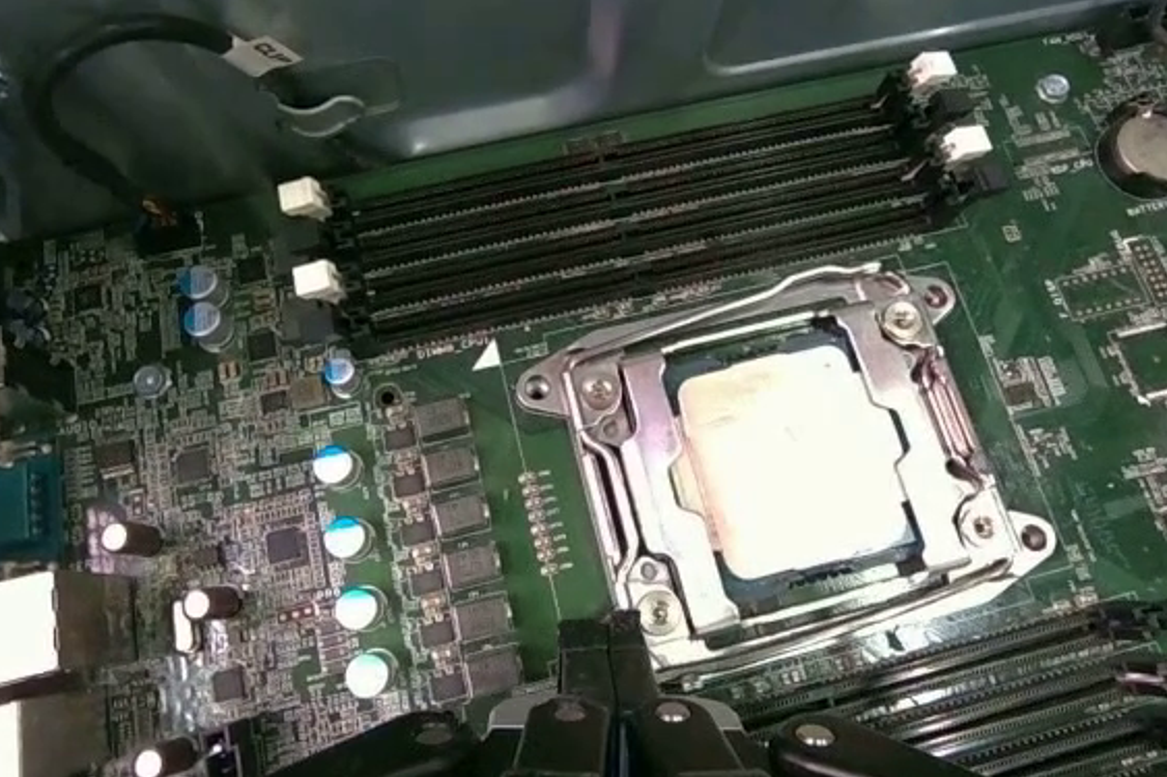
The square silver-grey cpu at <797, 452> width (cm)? 4.5
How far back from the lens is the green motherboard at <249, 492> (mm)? 173
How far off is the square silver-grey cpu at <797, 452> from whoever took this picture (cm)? 16.9
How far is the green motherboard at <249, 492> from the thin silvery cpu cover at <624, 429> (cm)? 8.0
